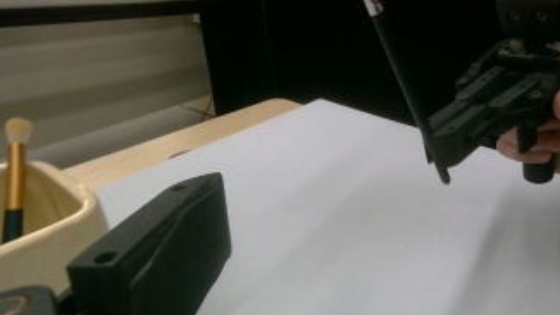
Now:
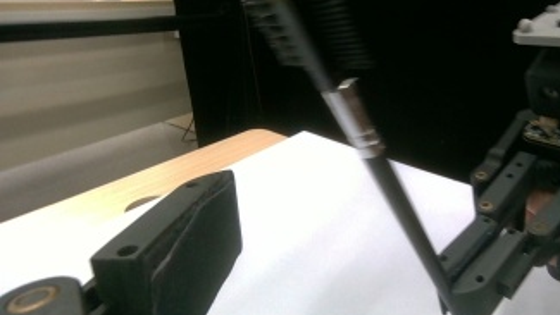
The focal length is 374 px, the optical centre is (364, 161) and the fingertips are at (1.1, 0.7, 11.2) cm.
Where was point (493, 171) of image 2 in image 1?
[472, 77]
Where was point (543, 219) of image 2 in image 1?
[501, 97]
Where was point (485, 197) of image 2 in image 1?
[463, 91]
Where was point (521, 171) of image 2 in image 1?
[492, 76]
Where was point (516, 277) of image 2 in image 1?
[477, 132]
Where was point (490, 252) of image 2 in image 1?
[461, 116]
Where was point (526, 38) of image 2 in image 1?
out of view
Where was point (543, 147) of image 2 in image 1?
[510, 60]
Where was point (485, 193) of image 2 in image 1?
[463, 89]
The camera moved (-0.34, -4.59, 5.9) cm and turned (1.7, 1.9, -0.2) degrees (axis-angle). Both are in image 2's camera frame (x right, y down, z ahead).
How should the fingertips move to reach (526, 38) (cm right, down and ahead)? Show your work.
Match in image 1: out of view, so can't triangulate
Estimated depth ≈ 16.5 cm
Right of the camera = (x − centre x) × depth / focal length = (526 − 364) × 16.5 / 374 = 7.1 cm
Down from the camera = (y − centre y) × depth / focal length = (38 − 161) × 16.5 / 374 = -5.4 cm
Offset = (right, down, depth) − fingertips = (7.1, -5.4, 16.5) − (1.1, 0.7, 11.2) = (6.0, -6.1, 5.3) cm
Between the fingers? no
